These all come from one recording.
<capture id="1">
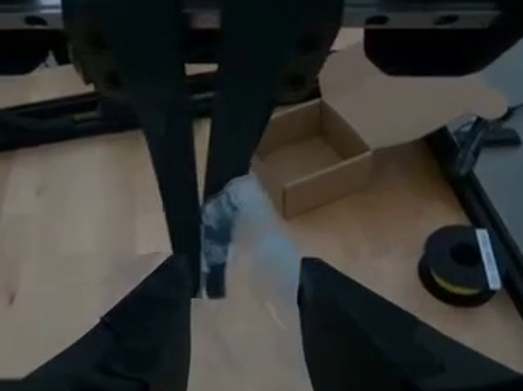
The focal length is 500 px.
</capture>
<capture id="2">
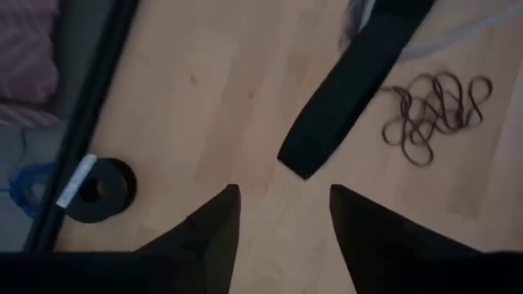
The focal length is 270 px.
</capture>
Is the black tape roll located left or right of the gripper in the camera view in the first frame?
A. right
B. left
A.

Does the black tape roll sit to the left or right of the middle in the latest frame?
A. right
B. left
B.

